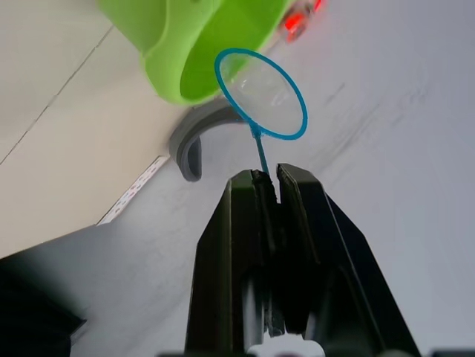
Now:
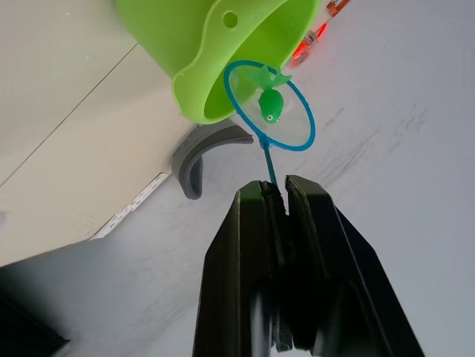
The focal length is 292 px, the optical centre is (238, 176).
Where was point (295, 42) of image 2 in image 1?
[272, 20]
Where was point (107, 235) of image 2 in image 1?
[113, 220]
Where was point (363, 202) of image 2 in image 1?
[365, 179]
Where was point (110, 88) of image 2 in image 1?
[94, 77]
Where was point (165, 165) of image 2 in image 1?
[162, 148]
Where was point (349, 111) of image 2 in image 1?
[349, 86]
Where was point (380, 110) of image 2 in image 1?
[382, 83]
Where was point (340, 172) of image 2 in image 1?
[341, 149]
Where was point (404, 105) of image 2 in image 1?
[407, 77]
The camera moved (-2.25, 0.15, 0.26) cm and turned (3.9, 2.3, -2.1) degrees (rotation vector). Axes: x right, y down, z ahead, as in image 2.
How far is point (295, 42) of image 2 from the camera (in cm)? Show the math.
Same point in image 1: (272, 20)
Lens distortion: small
Corrected for the turn = (272, 20) rotated by (-3.9, -2.3, 2.1) degrees = (264, 46)
Disparity in x = 264 - 295 = -31 px
Pixels from centre = 264 - 238 = 26 px
Depth = (focal length · move right - pixels from centre · move ahead) / disparity = (292 · (-2.25) - 26 · 0.26) / (-31) = (-657 - 6.76) / (-31) = -663.76 / (-31) = 21.4 cm
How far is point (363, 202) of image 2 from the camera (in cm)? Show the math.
Same point in image 1: (365, 179)
Lens distortion: small
Corrected for the turn = (365, 179) rotated by (-3.9, -2.3, 2.1) degrees = (351, 203)
Disparity in x = 351 - 363 = -12 px
Pixels from centre = 351 - 238 = 113 px
Depth = (focal length · move right - pixels from centre · move ahead) / disparity = (292 · (-2.25) - 113 · 0.26) / (-12) = (-657 - 29.38) / (-12) = -686.38 / (-12) = 57.2 cm
